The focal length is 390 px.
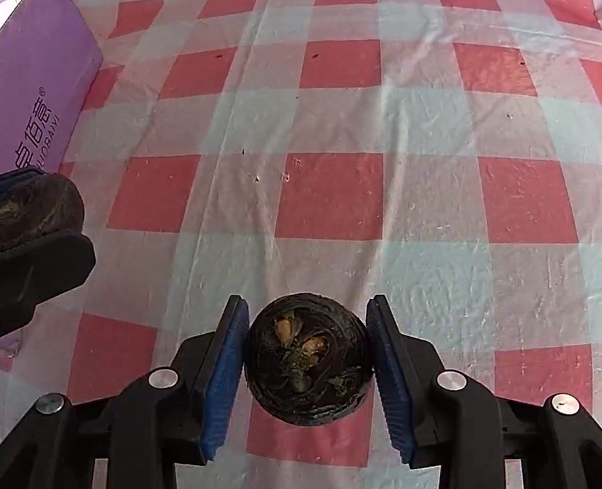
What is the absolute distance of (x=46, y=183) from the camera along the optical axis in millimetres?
94

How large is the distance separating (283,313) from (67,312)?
0.169 meters

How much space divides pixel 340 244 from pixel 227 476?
0.424 feet

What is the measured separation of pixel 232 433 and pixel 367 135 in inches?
7.05

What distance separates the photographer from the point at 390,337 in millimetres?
99

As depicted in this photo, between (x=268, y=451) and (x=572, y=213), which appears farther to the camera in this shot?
(x=572, y=213)

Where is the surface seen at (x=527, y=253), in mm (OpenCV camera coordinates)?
(118, 7, 176)

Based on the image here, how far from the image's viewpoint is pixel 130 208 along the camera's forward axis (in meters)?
0.227

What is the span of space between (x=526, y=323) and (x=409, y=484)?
0.307 ft

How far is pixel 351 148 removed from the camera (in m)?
0.219

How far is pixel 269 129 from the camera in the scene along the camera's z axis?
9.23 inches

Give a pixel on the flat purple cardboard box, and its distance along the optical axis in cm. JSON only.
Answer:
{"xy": [11, 98], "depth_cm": 18.8}

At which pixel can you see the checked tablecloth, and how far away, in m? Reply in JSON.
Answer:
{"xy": [430, 198], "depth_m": 0.198}

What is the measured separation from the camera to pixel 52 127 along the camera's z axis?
23.9 centimetres

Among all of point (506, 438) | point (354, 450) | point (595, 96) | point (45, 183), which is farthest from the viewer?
point (595, 96)

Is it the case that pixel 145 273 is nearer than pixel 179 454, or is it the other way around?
pixel 179 454

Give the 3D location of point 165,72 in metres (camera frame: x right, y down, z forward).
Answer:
(-0.113, -0.140, 0.281)

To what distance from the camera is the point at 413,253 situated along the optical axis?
18.7cm

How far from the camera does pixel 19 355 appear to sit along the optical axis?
0.197 metres
